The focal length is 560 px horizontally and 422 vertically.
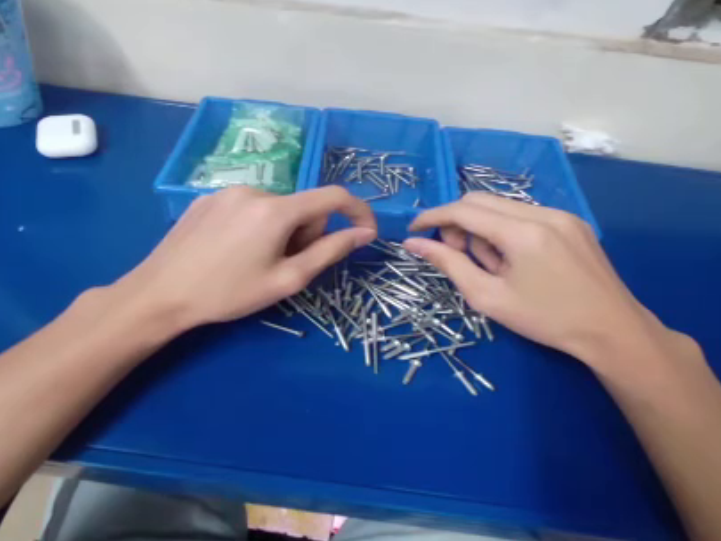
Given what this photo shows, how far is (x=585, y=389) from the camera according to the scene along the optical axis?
344 mm

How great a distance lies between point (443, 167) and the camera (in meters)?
0.394

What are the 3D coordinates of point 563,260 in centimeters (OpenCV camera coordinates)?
(9.8, -0.8, 28.0)

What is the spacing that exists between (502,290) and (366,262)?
10.7 centimetres

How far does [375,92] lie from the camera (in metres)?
0.490

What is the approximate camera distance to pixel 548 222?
287 millimetres

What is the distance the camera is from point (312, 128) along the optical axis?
408mm

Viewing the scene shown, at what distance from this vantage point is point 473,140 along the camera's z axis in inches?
17.41

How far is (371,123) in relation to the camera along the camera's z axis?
44.5 centimetres

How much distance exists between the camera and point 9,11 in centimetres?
34.6

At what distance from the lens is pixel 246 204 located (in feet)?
0.895

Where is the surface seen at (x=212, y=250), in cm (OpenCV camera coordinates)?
(-7.2, -1.3, 26.8)

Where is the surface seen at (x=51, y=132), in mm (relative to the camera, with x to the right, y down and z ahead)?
(-242, -142, 409)
